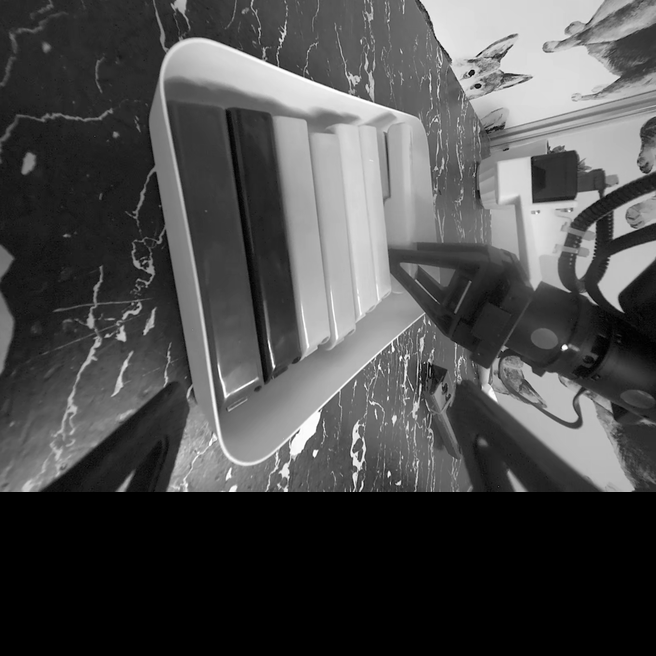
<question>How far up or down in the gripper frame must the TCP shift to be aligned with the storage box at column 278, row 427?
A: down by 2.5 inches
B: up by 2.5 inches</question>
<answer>A: down by 2.5 inches</answer>
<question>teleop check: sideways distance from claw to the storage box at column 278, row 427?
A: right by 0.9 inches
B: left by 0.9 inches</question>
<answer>B: left by 0.9 inches</answer>
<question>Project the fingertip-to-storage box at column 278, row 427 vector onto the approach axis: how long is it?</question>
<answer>1.1 inches</answer>
